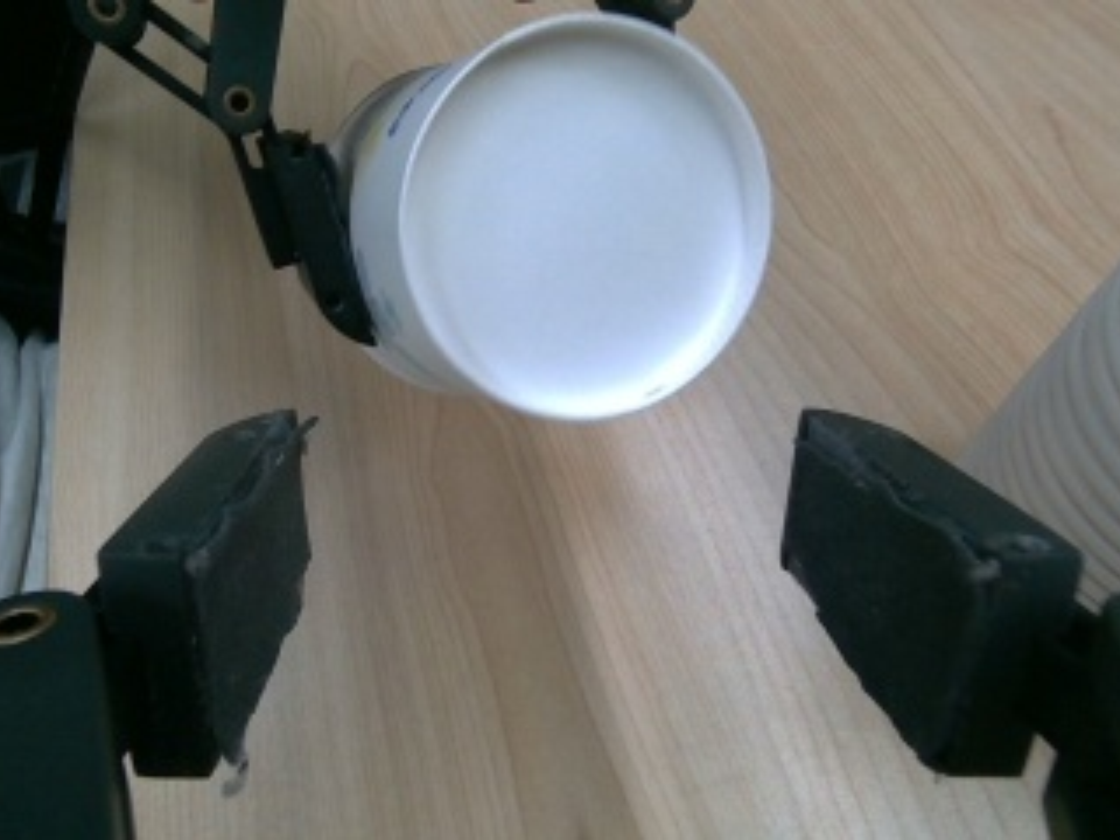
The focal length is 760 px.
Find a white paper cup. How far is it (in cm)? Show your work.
Position in the image: (554, 176)
Edge pixels: (358, 260), (767, 181)
Size in the image = √((767 − 358)² + (260 − 181)²) = 417 px
Physical size ≈ 6.5 cm
Distance from the camera = focal length × physical size ÷ size in the image = 760 × 6.5 ÷ 417 = 11.8 cm
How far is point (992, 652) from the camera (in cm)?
6.7
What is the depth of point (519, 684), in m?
0.186
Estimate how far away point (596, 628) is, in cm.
19.0
